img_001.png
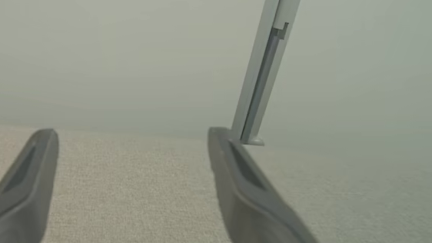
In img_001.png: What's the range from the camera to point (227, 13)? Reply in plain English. 73.9 centimeters from the camera.
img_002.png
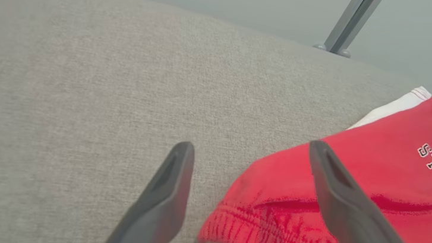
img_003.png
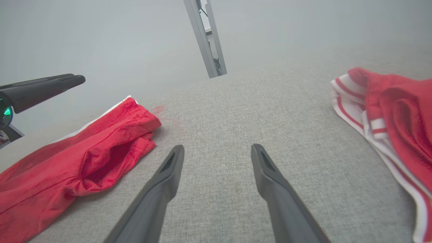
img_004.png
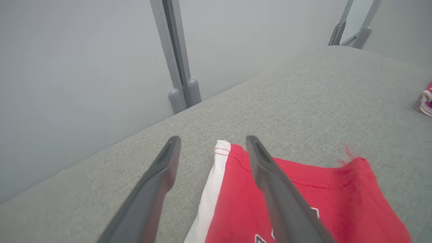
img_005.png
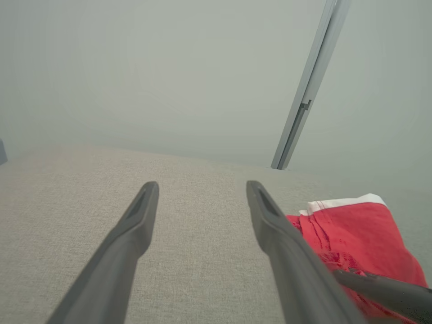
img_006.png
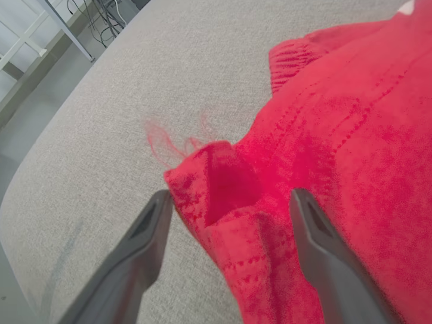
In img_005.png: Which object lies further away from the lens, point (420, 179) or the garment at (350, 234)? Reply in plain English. Point (420, 179), it's more distant.
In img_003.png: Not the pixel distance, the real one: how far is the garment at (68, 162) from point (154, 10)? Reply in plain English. 52.9 centimeters or so.
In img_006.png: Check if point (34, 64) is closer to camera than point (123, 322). no
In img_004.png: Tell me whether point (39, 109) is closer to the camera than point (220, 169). no
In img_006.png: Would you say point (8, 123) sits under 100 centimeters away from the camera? no
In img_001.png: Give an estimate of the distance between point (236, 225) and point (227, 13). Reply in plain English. Around 69.3 centimeters, point to point.
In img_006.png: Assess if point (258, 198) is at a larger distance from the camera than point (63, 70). no
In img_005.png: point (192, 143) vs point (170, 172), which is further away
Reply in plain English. Point (192, 143), it's more distant.
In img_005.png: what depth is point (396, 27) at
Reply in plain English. About 67.1 centimeters from the camera.
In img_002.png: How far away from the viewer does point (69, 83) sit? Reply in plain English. Close to 19.7 centimeters.
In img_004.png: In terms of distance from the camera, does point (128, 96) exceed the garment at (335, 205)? yes
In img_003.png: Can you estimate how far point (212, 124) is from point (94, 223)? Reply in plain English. Roughly 14.6 centimeters.
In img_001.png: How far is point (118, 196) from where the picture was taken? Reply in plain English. Looks like 33.9 centimeters.
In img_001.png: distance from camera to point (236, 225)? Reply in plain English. It's roughly 8.6 centimeters from the lens.
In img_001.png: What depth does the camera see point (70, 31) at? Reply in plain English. That's 65.5 centimeters.
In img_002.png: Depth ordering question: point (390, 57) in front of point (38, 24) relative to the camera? no
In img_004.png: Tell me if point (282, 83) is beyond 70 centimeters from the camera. no
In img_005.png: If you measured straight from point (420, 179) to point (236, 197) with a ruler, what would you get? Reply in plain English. They're about 97.8 centimeters apart.
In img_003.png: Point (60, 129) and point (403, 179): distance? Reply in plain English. Somewhere around 54.3 centimeters.
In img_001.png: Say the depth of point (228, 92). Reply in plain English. Maybe 80.7 centimeters.
